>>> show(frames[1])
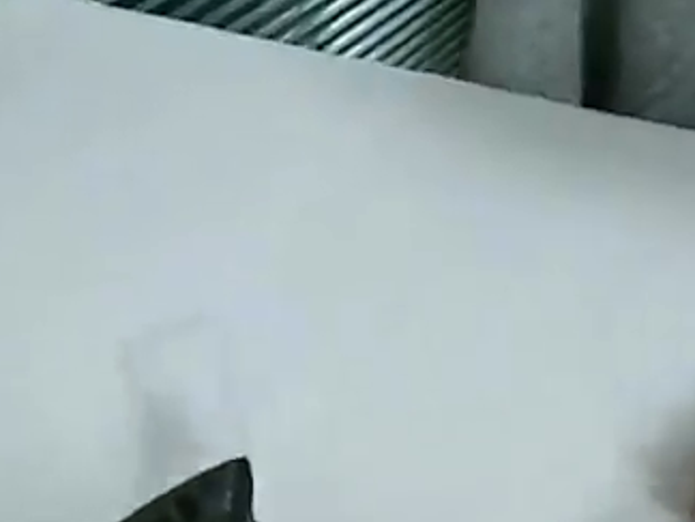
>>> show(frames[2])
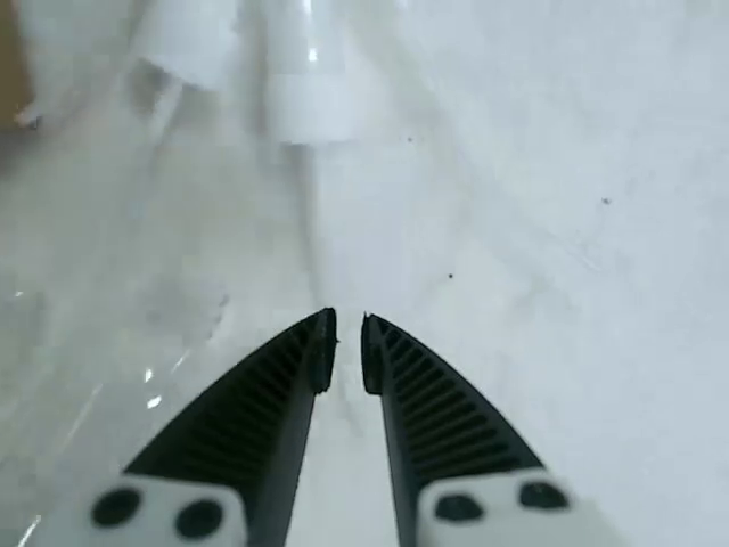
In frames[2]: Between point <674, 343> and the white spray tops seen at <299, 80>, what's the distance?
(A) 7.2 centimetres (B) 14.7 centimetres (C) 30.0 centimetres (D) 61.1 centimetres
(B)
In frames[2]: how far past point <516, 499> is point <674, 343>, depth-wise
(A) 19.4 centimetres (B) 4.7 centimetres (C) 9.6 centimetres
(C)
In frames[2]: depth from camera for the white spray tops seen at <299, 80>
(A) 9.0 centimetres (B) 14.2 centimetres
(B)
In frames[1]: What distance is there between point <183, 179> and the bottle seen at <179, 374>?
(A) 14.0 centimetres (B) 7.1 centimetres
(A)
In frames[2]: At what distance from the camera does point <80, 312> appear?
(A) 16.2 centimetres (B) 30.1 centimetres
(A)
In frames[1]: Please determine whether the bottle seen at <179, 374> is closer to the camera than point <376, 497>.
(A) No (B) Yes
(A)
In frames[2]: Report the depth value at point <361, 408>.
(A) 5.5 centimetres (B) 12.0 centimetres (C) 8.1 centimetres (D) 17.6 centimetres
(D)
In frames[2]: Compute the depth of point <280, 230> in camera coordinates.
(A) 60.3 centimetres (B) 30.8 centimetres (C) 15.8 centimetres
(C)
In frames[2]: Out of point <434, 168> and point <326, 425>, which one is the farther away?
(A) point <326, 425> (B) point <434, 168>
(A)
